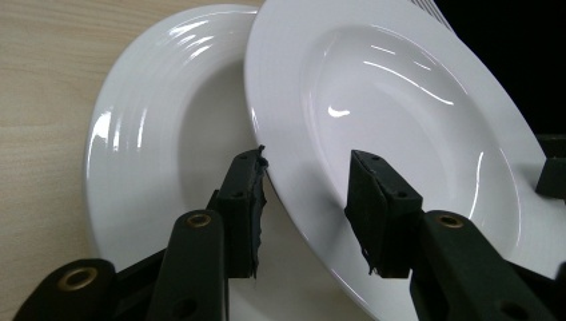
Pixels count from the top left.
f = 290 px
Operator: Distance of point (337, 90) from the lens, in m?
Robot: 0.176 meters.
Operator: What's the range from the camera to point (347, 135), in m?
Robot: 0.167 meters.
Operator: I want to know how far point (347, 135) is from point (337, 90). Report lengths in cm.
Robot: 3.0 centimeters.
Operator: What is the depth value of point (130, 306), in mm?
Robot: 58 millimeters.
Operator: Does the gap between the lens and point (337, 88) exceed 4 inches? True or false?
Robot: True.
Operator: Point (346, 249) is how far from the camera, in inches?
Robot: 3.8 inches.
